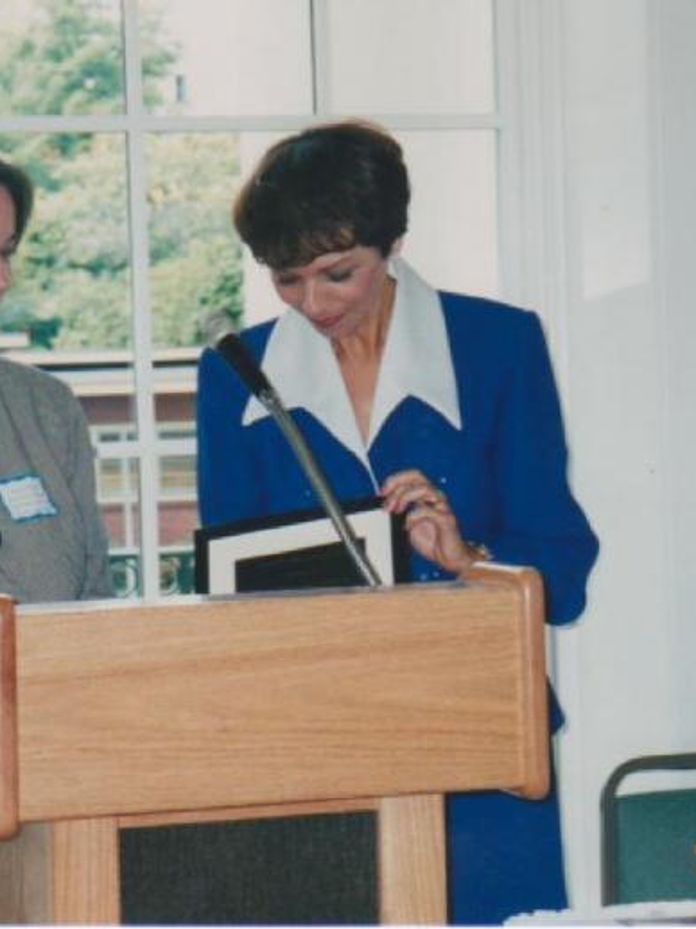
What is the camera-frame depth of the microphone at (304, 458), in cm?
337.9
